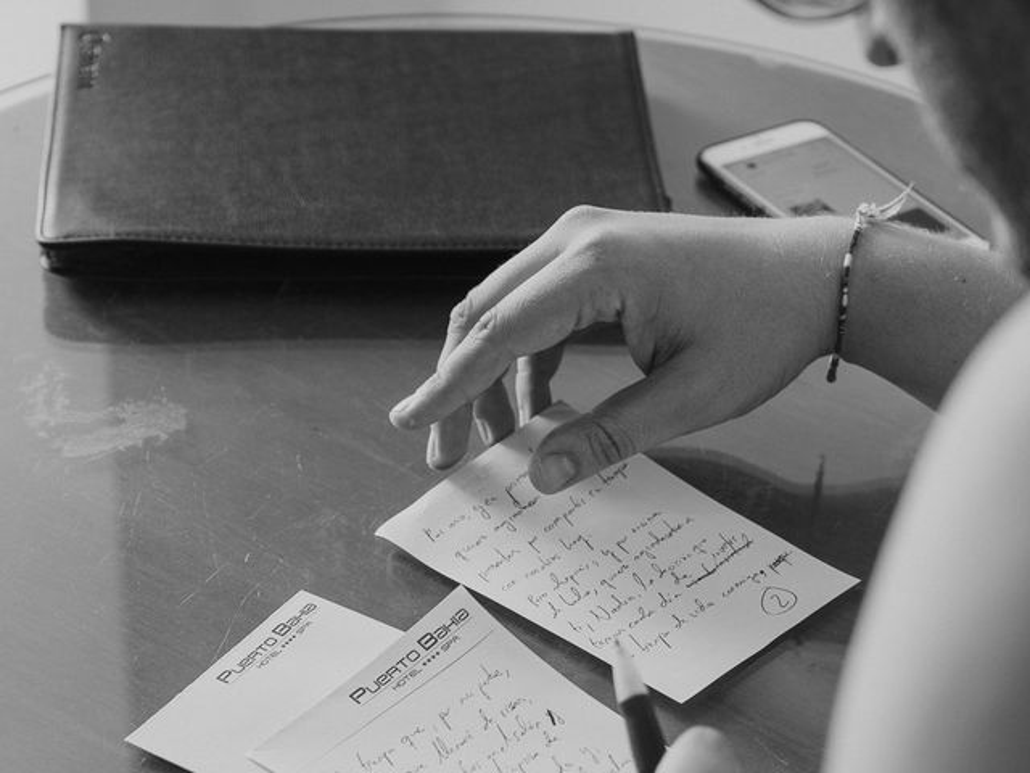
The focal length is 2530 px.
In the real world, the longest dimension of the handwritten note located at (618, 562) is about 138 mm.
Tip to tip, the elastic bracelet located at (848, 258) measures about 78 mm.
